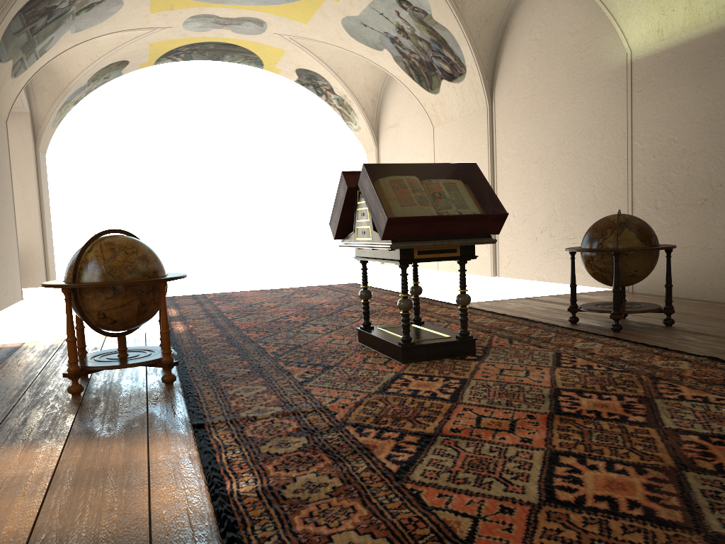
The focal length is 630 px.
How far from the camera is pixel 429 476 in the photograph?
3317 millimetres

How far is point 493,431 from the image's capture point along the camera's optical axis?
13.1 ft

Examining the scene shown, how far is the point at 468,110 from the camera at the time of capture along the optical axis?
53.4 ft

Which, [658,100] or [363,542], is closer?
[363,542]

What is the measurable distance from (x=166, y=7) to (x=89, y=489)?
15.8 m

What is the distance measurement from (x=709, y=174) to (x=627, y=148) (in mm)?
1901

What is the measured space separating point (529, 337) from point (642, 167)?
17.7ft

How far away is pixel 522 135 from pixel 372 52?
593 centimetres

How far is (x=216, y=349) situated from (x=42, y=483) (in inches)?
148

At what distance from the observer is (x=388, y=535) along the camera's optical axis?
269 centimetres

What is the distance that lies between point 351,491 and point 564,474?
1.11m

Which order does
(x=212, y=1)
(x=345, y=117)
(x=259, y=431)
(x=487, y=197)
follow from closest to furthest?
(x=259, y=431)
(x=487, y=197)
(x=212, y=1)
(x=345, y=117)

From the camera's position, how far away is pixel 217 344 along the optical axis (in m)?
7.58

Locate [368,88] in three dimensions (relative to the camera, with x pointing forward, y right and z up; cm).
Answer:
(2158, 21, 675)

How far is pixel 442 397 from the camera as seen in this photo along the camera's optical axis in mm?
4833

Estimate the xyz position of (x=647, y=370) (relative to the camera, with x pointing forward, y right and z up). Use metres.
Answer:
(5.37, 2.44, -0.74)

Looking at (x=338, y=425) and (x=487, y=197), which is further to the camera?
(x=487, y=197)

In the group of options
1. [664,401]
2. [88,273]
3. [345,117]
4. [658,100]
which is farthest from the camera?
[345,117]

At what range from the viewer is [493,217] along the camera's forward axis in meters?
5.96

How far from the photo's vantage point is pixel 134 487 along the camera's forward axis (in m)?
3.40

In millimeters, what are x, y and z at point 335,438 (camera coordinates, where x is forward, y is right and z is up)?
(3972, -172, -976)

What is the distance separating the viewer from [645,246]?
7.38 meters

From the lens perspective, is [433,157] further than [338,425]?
Yes
